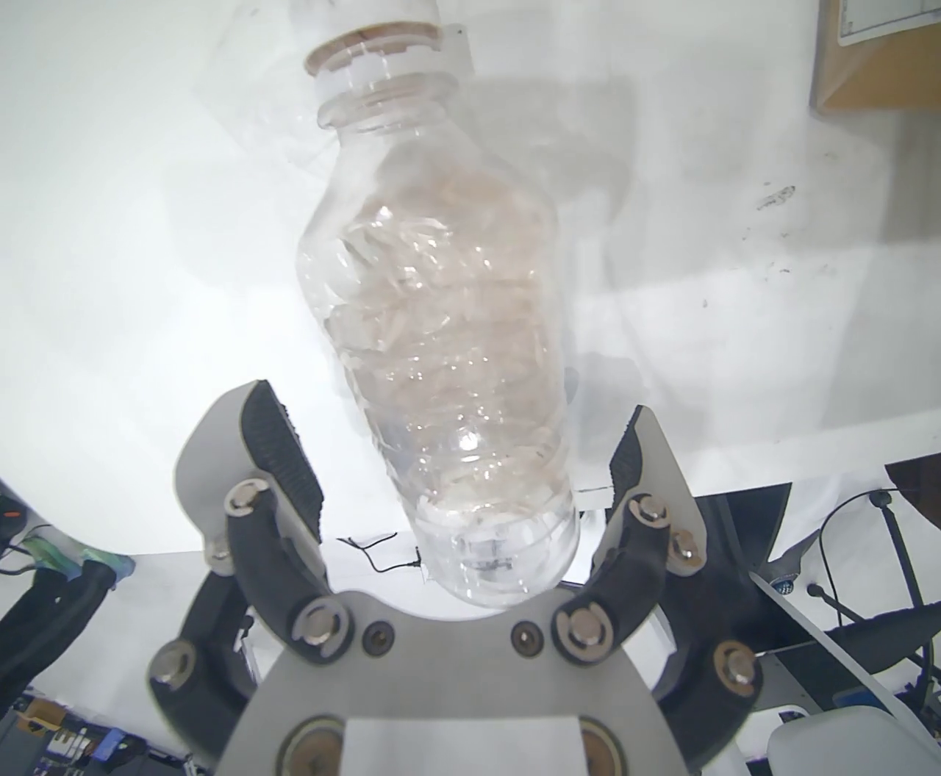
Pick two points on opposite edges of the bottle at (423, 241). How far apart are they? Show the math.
Real size ≈ 16.5 cm
Edges: (333, 38), (568, 564)
Size in pixels = sqrt((568 - 333)^2 + (564 - 38)^2) = 576 px
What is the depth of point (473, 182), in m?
0.075
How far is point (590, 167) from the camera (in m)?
0.108
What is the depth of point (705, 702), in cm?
5.6
